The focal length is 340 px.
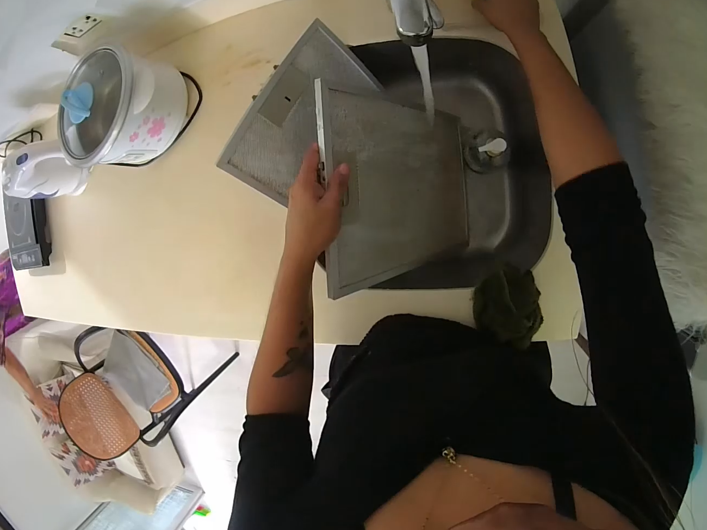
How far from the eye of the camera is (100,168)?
551 mm

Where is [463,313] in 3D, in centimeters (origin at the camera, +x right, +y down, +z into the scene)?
(16.5, 7.1, 47.8)

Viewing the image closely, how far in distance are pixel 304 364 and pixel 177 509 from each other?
2.307m

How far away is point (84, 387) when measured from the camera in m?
1.085

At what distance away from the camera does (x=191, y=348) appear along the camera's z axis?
1600mm

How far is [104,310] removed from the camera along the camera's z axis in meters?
0.665

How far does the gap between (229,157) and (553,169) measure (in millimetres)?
371

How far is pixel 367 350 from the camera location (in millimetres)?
483

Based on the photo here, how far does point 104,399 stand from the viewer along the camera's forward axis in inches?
44.83

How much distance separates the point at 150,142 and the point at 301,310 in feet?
1.194

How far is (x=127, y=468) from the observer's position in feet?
4.924

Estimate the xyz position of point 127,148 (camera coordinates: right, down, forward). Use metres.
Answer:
(-0.330, -0.181, 0.393)

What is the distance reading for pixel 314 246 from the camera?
13.49 inches

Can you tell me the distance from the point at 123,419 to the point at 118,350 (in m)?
0.343

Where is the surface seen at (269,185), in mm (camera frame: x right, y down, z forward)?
(-113, -109, 439)

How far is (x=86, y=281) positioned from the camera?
2.122 feet

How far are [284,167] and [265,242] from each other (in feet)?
0.469
